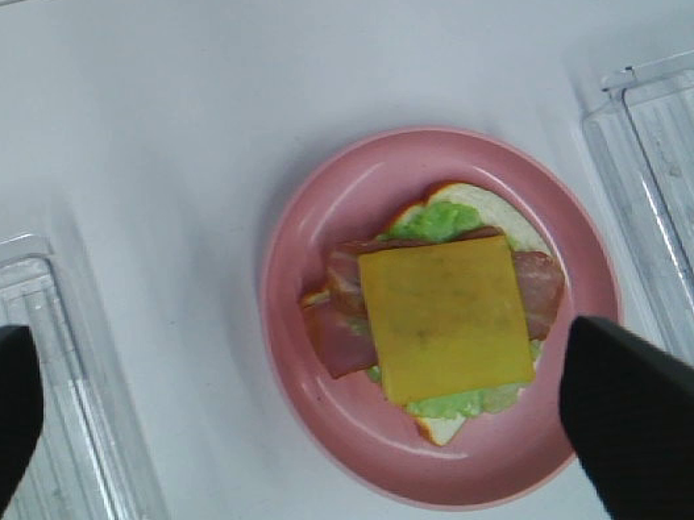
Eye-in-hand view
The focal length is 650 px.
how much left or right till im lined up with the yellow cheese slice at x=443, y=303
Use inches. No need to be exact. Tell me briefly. Around 3 in to the right.
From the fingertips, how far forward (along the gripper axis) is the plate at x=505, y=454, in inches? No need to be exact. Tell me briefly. 7 in from the fingertips.
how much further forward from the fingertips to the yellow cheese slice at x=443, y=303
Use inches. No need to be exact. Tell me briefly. Around 8 in to go.
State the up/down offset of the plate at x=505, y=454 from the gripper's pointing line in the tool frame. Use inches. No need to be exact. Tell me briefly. You need 8 in down.
